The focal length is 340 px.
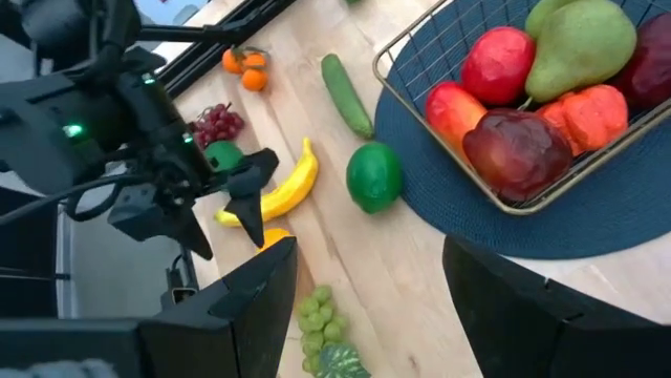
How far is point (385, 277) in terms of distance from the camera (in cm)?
40.9

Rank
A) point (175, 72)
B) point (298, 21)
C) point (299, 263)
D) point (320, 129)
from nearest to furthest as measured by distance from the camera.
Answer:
point (299, 263) → point (320, 129) → point (298, 21) → point (175, 72)

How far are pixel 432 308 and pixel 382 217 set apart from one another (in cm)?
12.2

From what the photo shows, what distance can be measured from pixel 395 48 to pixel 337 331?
398 mm

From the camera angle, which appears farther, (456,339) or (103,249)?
(103,249)

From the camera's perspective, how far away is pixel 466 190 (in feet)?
1.306

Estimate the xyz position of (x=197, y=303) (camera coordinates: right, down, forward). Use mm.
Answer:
(-26, 21, 63)

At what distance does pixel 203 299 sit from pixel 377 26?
550 mm

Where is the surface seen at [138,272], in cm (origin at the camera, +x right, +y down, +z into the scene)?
(-104.6, 43.1, 178.1)

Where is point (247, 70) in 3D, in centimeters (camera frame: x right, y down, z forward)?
(-14.7, -19.9, 56.1)

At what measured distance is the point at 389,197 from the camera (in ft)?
1.302

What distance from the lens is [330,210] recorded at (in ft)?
1.534

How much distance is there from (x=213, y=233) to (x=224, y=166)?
11.4 centimetres

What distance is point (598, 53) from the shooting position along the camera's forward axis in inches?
11.77

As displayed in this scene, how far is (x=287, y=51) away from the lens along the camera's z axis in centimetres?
59.7

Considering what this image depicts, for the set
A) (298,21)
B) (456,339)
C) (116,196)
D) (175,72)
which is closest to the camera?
(116,196)

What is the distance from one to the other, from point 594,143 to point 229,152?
1.482 feet

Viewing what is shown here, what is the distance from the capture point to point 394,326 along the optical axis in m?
0.388

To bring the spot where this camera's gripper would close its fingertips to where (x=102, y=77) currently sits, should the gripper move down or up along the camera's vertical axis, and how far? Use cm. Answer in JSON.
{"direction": "up", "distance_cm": 10.5}

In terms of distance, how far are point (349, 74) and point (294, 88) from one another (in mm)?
100

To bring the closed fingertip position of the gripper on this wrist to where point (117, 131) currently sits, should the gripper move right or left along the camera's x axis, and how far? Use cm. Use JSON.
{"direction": "left", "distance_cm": 18.5}

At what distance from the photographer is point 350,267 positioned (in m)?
0.431

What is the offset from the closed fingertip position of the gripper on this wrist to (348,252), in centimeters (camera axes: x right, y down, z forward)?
(0.5, 6.1, 33.0)

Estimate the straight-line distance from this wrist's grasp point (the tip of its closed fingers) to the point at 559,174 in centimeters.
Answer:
25.7

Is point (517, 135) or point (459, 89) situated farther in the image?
point (459, 89)

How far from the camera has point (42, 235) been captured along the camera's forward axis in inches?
79.32

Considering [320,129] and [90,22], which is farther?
[320,129]
